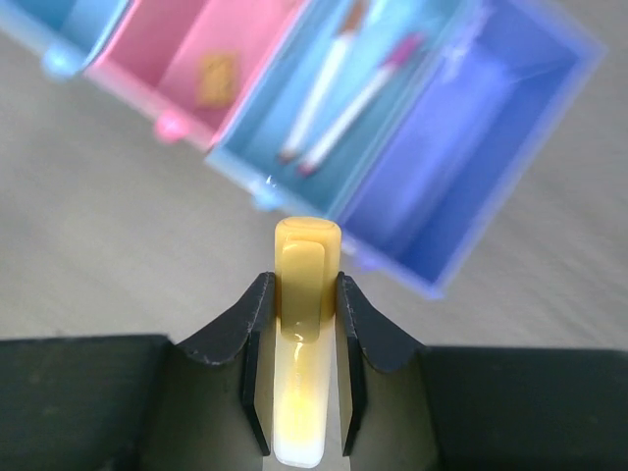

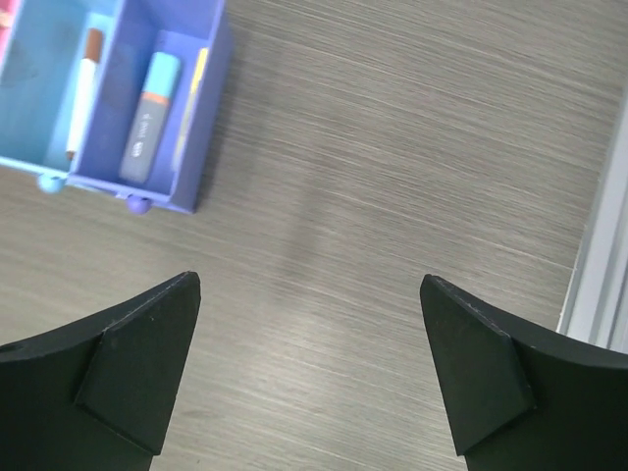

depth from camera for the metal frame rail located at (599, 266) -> 36.0 cm
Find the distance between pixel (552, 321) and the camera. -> 35.1 cm
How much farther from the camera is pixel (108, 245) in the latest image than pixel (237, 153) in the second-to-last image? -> 7.3 cm
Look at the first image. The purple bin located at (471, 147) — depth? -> 27.3 cm
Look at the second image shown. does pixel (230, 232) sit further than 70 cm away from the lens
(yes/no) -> no
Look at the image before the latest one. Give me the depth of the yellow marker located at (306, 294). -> 13.4 cm
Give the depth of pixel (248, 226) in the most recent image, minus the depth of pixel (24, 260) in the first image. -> 7.1 cm
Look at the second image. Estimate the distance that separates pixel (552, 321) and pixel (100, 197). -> 43.2 cm
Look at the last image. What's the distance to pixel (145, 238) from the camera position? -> 34.8 cm
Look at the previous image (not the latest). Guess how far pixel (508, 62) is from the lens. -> 24.9 cm
